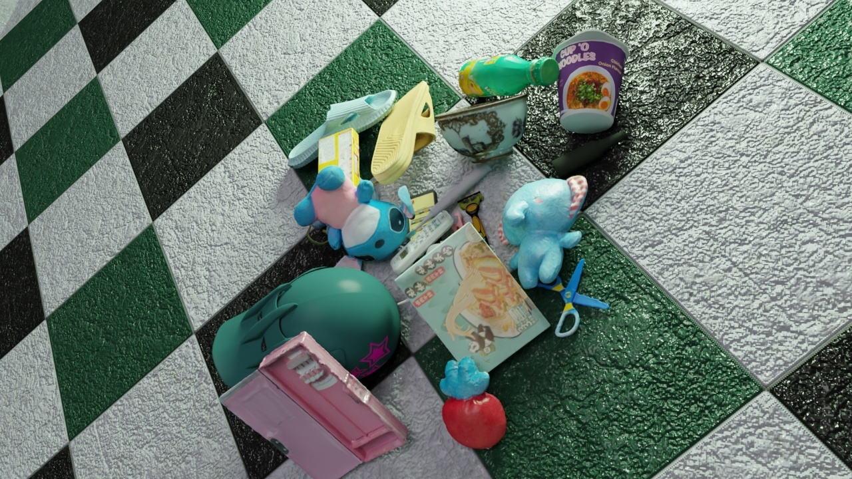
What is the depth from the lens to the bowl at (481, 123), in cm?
103.7
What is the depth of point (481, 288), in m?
0.886
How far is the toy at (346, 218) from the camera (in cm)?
105.4
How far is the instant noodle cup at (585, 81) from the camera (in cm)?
98.3
